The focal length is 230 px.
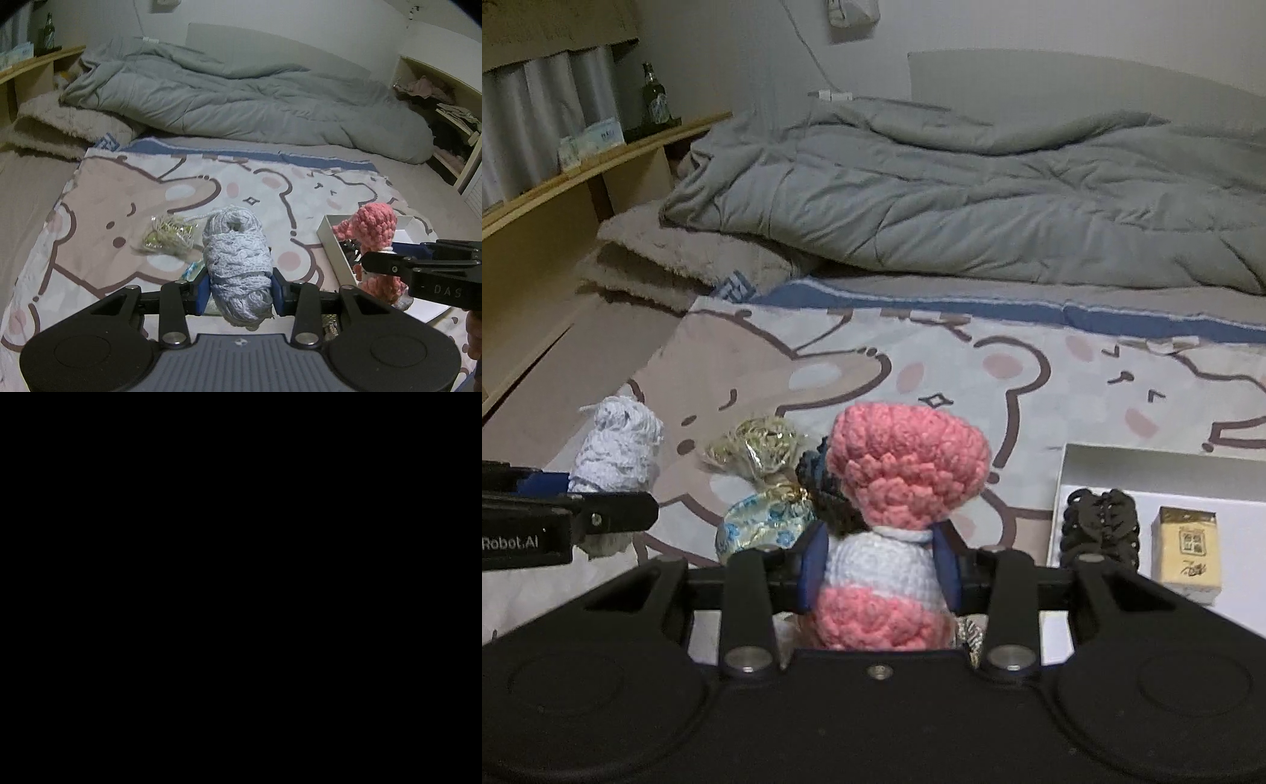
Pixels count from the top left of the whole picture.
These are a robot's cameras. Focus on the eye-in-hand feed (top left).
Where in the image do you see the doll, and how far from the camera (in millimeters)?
(377, 229), 181 millimeters

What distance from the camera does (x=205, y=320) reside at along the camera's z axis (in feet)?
0.950

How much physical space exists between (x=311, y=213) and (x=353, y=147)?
1.937 ft

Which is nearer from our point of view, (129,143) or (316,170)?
(129,143)

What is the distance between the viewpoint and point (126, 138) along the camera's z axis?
0.585 meters

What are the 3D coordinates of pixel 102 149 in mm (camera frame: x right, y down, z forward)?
(-374, -192, 506)

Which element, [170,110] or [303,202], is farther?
[170,110]

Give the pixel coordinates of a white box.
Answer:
[328,238]

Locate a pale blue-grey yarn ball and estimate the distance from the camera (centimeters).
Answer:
(236,253), 13.3 centimeters

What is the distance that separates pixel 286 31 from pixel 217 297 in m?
1.337

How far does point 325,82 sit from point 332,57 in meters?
0.306

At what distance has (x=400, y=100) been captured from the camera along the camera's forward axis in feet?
3.851

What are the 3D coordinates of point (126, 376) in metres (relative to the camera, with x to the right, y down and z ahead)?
(-0.028, 0.039, 0.041)

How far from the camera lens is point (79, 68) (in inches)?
17.10

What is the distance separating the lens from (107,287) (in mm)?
289

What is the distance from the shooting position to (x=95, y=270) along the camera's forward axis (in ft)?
0.995

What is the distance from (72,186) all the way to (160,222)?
0.823 ft

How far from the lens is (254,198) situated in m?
0.492

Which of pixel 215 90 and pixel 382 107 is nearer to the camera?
pixel 215 90

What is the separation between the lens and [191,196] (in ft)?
1.531

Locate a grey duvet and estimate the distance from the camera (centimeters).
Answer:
(241, 99), 74.1 centimeters
